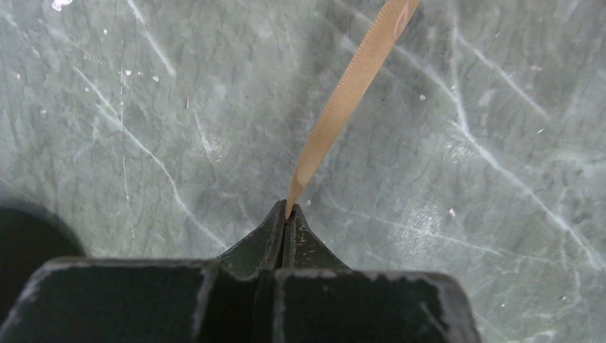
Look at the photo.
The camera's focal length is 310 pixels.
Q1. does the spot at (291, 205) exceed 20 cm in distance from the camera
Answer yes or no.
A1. no

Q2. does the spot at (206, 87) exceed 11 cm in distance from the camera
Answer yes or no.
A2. yes

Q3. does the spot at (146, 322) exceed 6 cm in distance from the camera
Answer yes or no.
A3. no

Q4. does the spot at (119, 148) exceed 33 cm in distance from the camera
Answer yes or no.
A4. no

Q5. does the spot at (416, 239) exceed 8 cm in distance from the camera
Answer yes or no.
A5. yes

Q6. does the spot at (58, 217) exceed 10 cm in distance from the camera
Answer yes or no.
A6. yes

